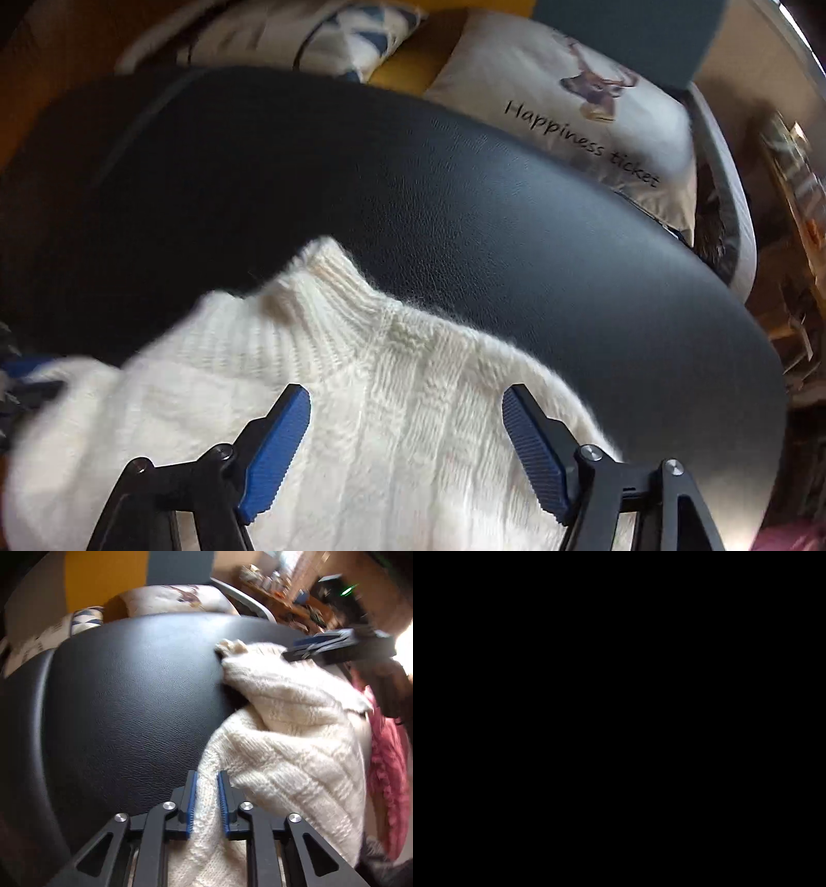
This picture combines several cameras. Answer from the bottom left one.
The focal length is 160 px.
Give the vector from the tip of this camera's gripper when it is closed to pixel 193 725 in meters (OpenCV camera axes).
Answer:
(-0.012, -0.039, 0.013)

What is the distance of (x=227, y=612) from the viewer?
0.545 meters

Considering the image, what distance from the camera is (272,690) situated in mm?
134

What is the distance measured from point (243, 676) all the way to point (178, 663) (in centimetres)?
7.8

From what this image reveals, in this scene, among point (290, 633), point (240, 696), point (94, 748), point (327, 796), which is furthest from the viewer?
point (290, 633)

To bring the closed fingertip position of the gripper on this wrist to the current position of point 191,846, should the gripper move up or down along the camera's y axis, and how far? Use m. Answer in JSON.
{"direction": "down", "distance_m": 0.036}

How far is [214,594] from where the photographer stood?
0.519 m

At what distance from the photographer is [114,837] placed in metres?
0.047

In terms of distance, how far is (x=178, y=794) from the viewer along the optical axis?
85mm

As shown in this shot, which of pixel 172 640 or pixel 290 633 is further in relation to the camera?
pixel 290 633

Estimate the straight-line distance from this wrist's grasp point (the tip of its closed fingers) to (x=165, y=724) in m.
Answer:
0.054

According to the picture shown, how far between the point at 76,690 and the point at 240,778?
18.4 centimetres

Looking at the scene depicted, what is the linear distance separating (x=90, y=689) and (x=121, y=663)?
0.047m

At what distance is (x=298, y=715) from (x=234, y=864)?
0.133m

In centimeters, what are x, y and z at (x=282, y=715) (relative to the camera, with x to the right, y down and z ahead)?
(6.8, -1.4, 13.2)

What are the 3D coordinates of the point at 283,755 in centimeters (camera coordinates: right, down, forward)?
(5.4, 1.8, 10.3)

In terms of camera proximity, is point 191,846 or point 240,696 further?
point 240,696

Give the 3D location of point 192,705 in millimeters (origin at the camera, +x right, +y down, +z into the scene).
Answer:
(-14, -25, 153)

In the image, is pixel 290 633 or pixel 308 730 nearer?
pixel 308 730

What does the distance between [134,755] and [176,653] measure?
0.134m

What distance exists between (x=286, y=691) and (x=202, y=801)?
0.115 meters

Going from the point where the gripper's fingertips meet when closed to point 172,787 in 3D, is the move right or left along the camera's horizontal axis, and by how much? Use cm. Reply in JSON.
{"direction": "left", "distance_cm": 2.7}

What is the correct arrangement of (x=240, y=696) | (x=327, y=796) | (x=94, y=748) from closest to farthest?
(x=327, y=796)
(x=94, y=748)
(x=240, y=696)

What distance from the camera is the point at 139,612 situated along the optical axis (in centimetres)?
39.5

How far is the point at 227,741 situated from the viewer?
12.7 cm

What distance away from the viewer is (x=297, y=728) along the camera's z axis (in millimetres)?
125

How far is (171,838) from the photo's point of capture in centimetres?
6.3
